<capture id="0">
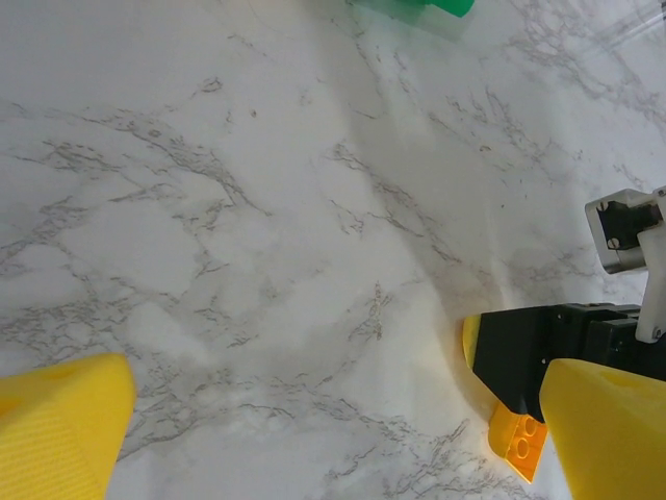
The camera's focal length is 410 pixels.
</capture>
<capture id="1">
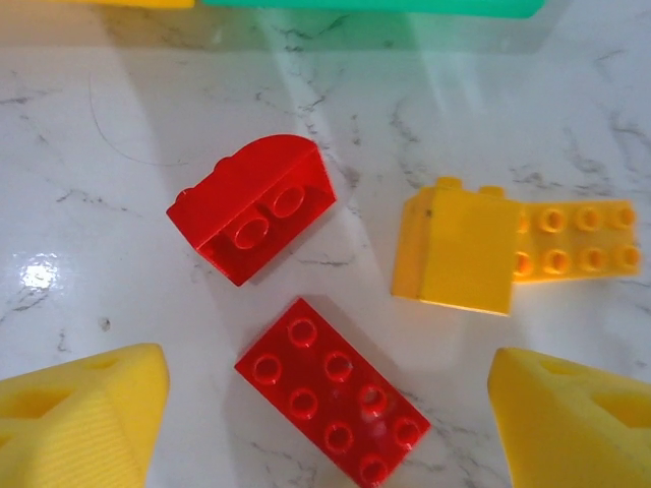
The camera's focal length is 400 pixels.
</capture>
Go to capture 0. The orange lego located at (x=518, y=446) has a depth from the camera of 26.8 cm.
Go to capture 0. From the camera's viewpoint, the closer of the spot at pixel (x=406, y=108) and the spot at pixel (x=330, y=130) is the spot at pixel (x=330, y=130).
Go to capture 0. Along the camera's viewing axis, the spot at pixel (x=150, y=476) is 17.7 cm out.
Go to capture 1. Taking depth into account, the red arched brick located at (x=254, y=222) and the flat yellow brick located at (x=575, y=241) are 12.5 cm apart.
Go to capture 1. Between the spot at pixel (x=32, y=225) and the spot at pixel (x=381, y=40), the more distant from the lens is the spot at pixel (x=381, y=40).
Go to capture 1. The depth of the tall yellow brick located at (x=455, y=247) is 12.8 cm.
